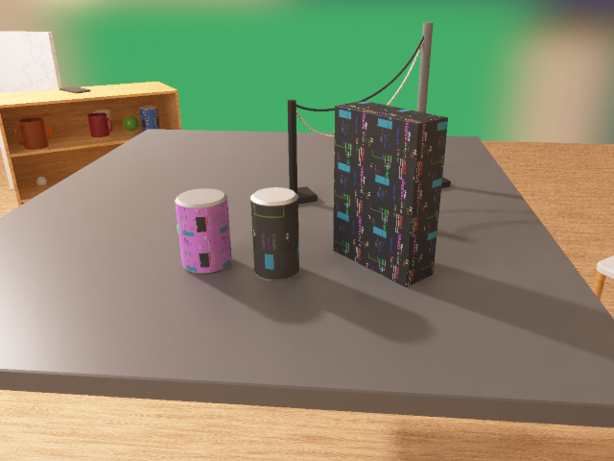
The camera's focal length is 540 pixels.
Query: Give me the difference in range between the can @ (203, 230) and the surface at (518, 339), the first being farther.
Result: Approximately 5.0 inches.
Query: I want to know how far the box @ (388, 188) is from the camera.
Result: Approximately 28.8 inches.
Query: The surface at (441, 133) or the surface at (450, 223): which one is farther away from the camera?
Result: The surface at (450, 223).
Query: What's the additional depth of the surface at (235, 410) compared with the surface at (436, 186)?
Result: Approximately 44.4 inches.
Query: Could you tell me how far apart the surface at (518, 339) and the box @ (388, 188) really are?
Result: Approximately 10.0 inches.
